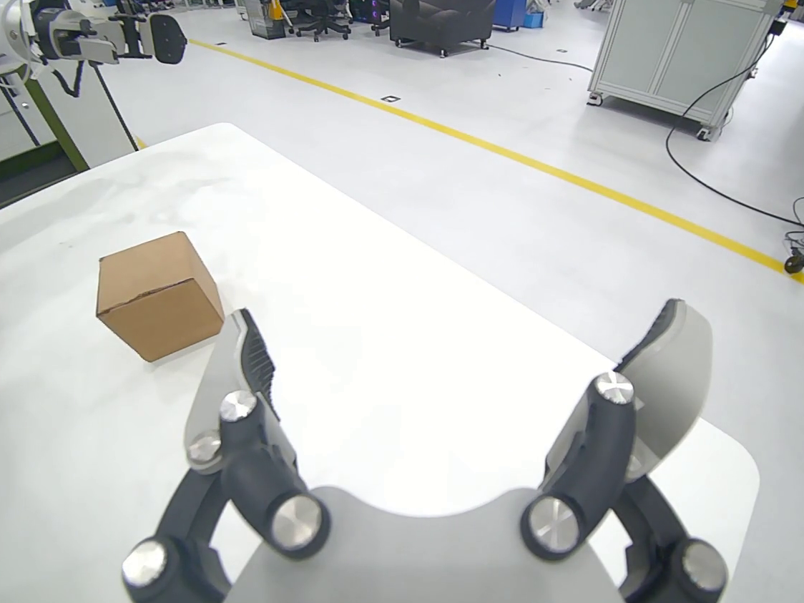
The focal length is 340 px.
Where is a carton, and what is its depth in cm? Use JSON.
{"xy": [155, 296], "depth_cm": 29.7}
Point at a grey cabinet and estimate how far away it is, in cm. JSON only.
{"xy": [682, 31], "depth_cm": 209.5}
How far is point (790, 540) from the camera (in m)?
0.73
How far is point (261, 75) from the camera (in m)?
2.35
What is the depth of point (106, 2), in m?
2.76
